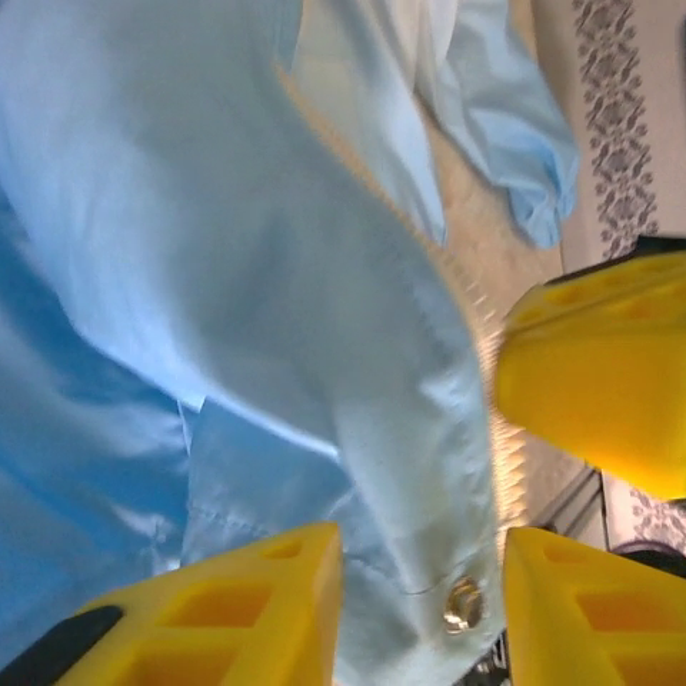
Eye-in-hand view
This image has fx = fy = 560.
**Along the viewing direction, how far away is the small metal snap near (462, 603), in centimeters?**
Along the camera's viewing axis, the small metal snap near (462, 603) is 10.5cm out.

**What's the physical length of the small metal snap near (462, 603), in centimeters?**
The overall length of the small metal snap near (462, 603) works out to 1.0cm.

